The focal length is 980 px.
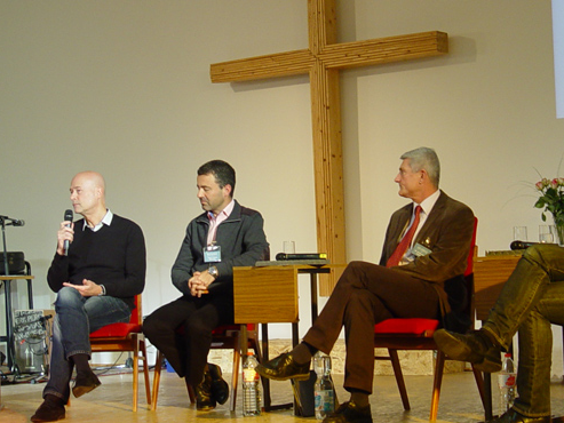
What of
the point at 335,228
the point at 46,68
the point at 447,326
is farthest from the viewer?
the point at 46,68

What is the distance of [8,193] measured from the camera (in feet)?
26.4

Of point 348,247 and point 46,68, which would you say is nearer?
point 348,247

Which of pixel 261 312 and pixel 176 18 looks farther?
pixel 176 18

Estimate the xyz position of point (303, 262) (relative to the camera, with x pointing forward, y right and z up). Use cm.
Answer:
(411, 9, -21)

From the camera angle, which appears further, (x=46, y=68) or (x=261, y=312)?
(x=46, y=68)

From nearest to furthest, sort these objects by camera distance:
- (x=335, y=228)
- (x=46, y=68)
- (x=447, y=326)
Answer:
(x=447, y=326) → (x=335, y=228) → (x=46, y=68)

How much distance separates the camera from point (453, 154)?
6020 millimetres

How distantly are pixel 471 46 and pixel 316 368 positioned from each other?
2.68m

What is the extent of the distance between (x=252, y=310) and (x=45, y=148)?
13.6ft

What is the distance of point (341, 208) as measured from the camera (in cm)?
628

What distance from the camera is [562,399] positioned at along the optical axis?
15.0 feet

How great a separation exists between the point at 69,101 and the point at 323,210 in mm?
2570

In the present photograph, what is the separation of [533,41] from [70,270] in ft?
9.73

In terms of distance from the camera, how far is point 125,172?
740 centimetres

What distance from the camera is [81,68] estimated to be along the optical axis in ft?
25.0

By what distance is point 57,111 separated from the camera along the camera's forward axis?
7747 mm

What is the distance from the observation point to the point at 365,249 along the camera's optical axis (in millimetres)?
6363

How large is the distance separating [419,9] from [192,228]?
7.56ft

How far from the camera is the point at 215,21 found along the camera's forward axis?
701 centimetres

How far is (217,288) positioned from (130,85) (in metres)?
3.27

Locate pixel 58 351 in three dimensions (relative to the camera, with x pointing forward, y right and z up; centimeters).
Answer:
(442, -100, -63)

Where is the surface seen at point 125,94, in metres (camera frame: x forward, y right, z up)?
(7.41, -1.18, 0.89)
